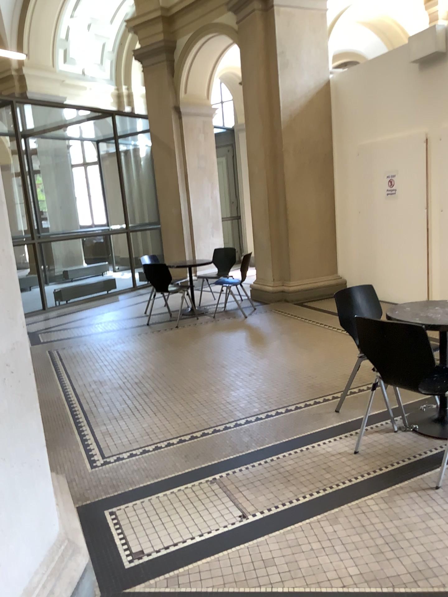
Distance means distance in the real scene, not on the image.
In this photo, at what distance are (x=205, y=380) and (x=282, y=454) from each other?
1444 millimetres

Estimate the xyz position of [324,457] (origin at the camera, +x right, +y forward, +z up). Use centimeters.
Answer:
(56, 277, -90)

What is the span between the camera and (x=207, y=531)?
222cm

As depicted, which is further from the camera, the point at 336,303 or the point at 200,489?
the point at 336,303

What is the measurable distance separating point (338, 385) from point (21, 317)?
277cm

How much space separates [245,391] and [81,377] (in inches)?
62.0

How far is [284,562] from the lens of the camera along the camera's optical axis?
2002 mm

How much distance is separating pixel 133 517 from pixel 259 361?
2337 mm

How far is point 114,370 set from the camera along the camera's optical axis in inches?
182

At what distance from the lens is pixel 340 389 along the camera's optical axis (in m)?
3.74

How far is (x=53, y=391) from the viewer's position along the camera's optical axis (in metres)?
4.11

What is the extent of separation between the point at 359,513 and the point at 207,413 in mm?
1477

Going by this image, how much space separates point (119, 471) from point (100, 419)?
77 cm

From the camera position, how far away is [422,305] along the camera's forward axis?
309cm

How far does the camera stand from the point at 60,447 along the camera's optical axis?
3119 mm

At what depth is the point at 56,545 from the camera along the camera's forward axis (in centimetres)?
179

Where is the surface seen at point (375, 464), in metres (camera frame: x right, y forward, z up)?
(0.81, 2.66, -0.90)

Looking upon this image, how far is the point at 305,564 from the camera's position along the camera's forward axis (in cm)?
198

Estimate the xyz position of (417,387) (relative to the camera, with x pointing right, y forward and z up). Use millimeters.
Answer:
(977, 2508, -458)
